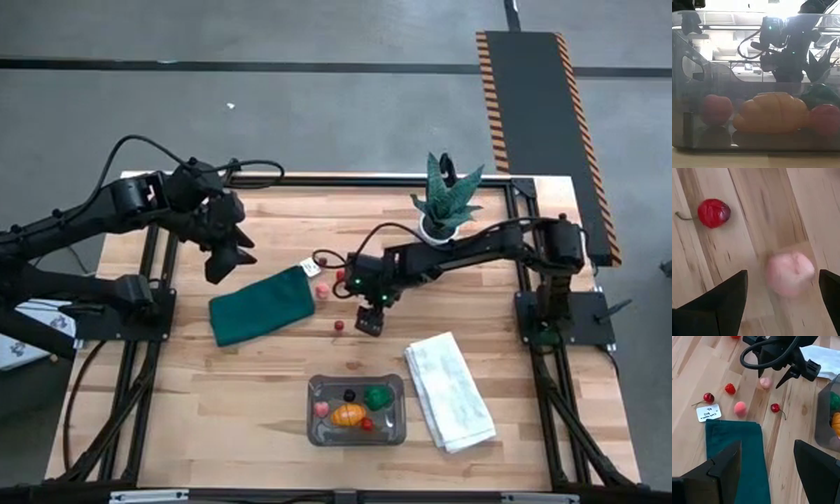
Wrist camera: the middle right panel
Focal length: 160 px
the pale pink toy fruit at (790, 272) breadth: 1.3 inches.
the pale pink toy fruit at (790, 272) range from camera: 3.9 inches.
